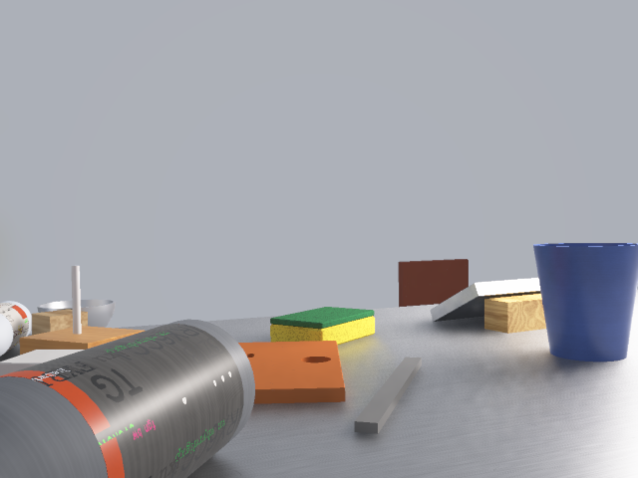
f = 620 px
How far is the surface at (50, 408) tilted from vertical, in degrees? 53
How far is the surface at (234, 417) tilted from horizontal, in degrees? 76
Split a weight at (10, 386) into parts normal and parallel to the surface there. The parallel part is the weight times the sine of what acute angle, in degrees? 10
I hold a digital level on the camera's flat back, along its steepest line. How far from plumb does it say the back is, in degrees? 1
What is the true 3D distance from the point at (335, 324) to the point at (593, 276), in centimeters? 23.1
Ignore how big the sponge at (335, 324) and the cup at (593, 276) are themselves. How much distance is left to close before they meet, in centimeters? 17.3
